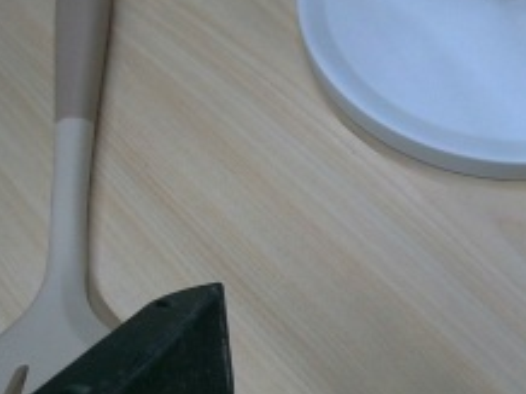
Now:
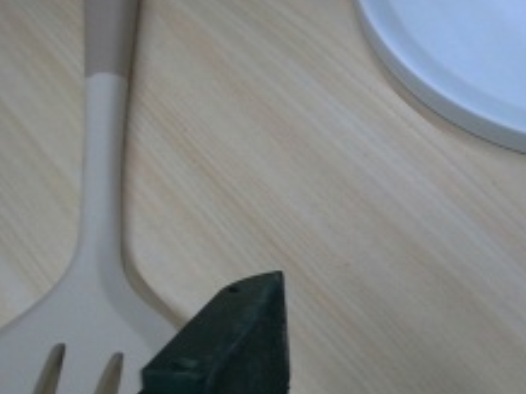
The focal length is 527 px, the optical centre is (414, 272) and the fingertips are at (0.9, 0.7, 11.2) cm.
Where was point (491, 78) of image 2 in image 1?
[426, 105]
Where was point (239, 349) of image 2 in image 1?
[149, 372]
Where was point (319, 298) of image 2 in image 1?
[267, 315]
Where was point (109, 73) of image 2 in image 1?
[77, 118]
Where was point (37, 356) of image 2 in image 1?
[2, 377]
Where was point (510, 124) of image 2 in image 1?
[445, 147]
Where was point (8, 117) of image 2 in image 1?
out of view
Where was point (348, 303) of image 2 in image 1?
[294, 319]
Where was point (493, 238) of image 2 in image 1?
[431, 253]
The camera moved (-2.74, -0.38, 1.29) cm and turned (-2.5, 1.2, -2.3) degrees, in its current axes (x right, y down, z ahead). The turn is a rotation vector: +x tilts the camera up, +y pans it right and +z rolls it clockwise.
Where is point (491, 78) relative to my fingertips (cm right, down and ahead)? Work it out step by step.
Match in image 1: (426, 105)
Lens distortion: small
With the camera's turn undone = (426, 105) rotated by (2.5, -1.2, 2.3) degrees = (422, 80)
Shift in x = 422 − 491 = -69 px
Pixels from centre = 422 − 414 = 8 px
Depth = (focal length × move right − pixels from centre × move ahead) ÷ shift = (527 × (-2.74) − 8 × 1.29) ÷ (-69) = (-1443.98 − 10.32) ÷ (-69) = -1454.3 ÷ (-69) = 21.1 cm
Right of the camera = (x − centre x) × depth ÷ focal length = (491 − 414) × 21.1 ÷ 527 = 3.1 cm
Down from the camera = (y − centre y) × depth ÷ focal length = (78 − 272) × 21.1 ÷ 527 = -7.8 cm
From the fingertips = (right, down, depth) − fingertips = (3.1, -7.8, 21.1) − (0.9, 0.7, 11.2) = (2.2, -8.5, 9.9) cm
Between the fingers? no
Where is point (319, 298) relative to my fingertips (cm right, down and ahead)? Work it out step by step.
Match in image 1: (267, 315)
Lens distortion: small
With the camera's turn undone = (267, 315) rotated by (2.5, -1.2, 2.3) degrees = (254, 286)
Shift in x = 254 − 319 = -65 px
Pixels from centre = 254 − 414 = -160 px
Depth = (focal length × move right − pixels from centre × move ahead) ÷ shift = (527 × (-2.74) − (-160) × 1.29) ÷ (-65) = (-1443.98 − (-206.4)) ÷ (-65) = -1237.58 ÷ (-65) = 19.0 cm
Right of the camera = (x − centre x) × depth ÷ focal length = (319 − 414) × 19.0 ÷ 527 = -3.4 cm
Down from the camera = (y − centre y) × depth ÷ focal length = (298 − 272) × 19.0 ÷ 527 = 0.9 cm
From the fingertips = (right, down, depth) − fingertips = (-3.4, 0.9, 19.0) − (0.9, 0.7, 11.2) = (-4.3, 0.2, 7.8) cm
Between the fingers? no
